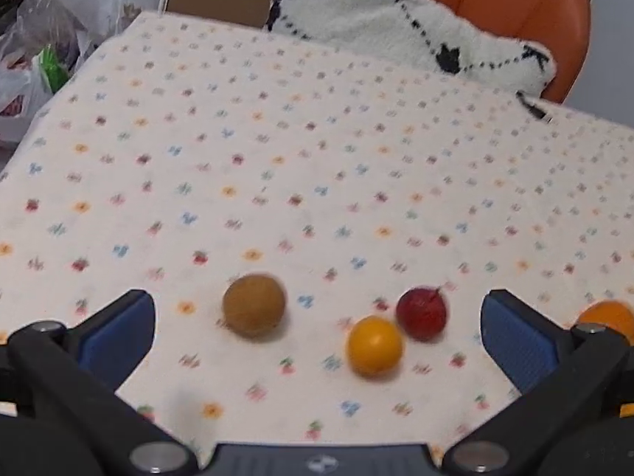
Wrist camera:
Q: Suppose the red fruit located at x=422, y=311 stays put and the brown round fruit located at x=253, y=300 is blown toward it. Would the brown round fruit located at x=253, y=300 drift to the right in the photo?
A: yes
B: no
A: A
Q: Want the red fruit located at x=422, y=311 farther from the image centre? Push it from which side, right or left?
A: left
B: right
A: A
